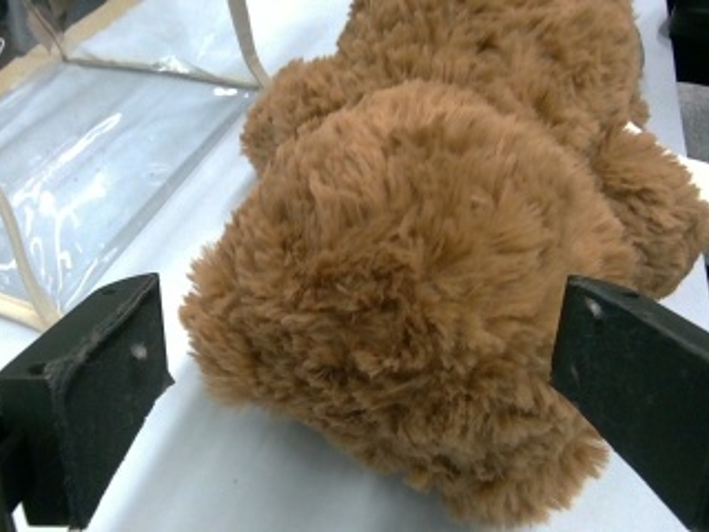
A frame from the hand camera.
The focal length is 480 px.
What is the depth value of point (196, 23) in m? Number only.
0.462
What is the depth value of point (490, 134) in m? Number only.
0.135
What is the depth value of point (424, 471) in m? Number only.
0.159
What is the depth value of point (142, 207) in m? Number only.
0.292
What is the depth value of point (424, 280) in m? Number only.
0.130
